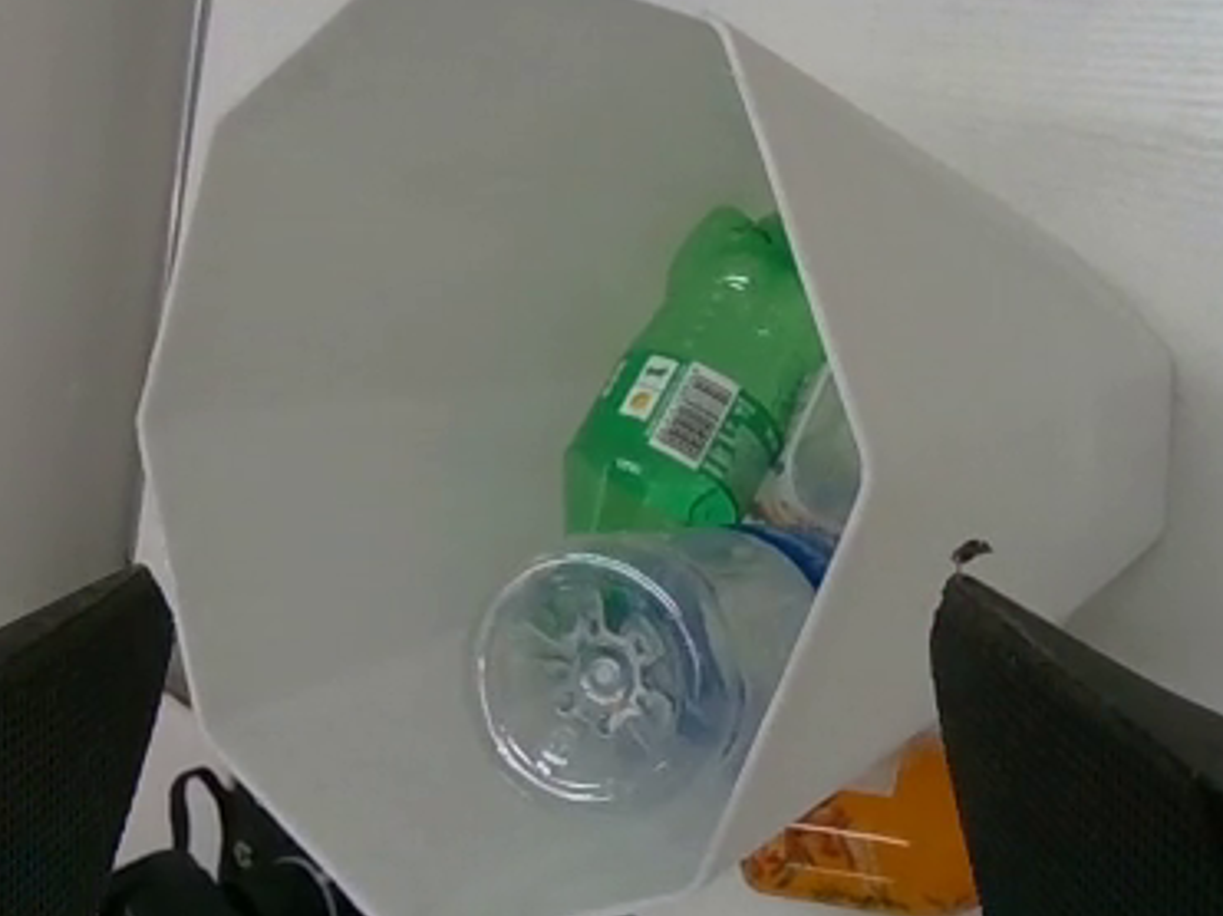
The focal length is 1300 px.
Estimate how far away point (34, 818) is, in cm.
11.5
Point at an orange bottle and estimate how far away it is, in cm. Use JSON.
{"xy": [881, 848], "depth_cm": 45.9}
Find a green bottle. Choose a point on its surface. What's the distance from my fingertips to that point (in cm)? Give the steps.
Where the fingertips would meet: at (546, 592), depth: about 14.9 cm
Green bottle: at (677, 443), depth: about 39.4 cm
Ahead = object depth - fingertip depth = 39.4 - 14.9 = 24.5 cm
Right of the fingertips: about 3.0 cm
Down from the fingertips: about -1.8 cm
Total distance = sqrt(ahead^2 + right^2 + down^2) = sqrt(24.5^2 + 3.0^2 + (-1.8)^2) = 24.7 cm
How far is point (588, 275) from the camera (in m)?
0.427
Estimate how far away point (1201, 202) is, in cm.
44.3
